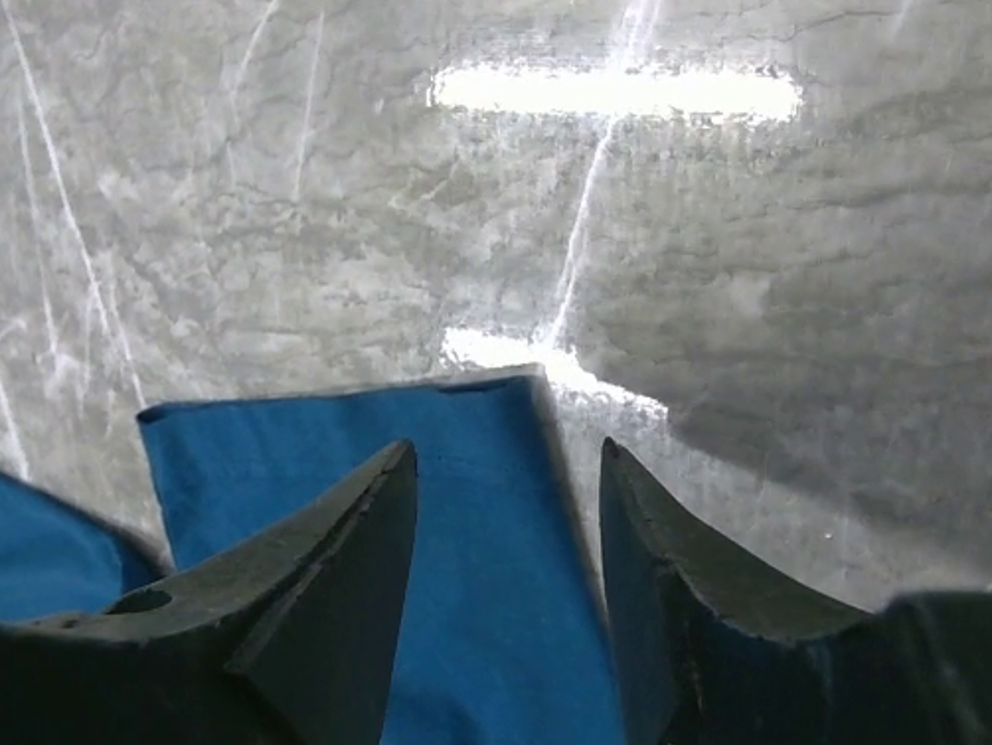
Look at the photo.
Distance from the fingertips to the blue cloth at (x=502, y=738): 103 mm.
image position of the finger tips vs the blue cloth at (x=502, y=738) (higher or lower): Higher.
